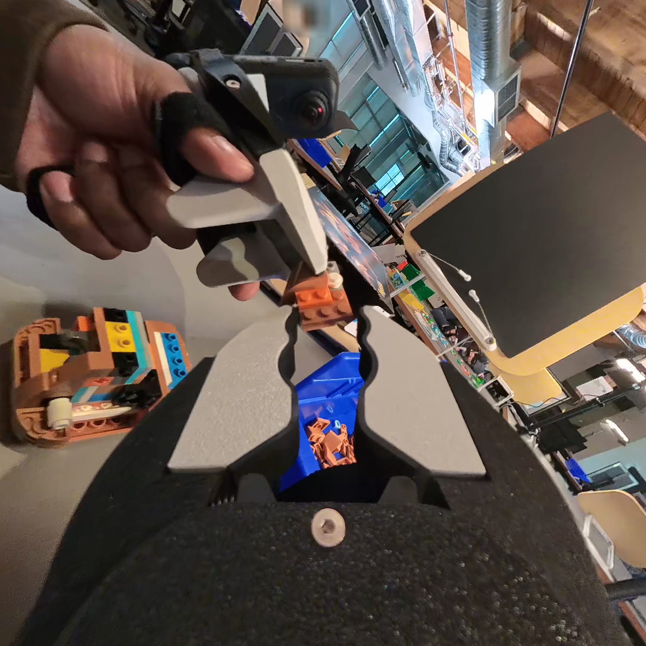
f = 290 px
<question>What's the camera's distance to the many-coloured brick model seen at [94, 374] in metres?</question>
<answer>0.121</answer>
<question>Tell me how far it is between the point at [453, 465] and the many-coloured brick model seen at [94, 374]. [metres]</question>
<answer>0.137</answer>
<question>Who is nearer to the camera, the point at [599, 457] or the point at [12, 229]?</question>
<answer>point at [12, 229]</answer>
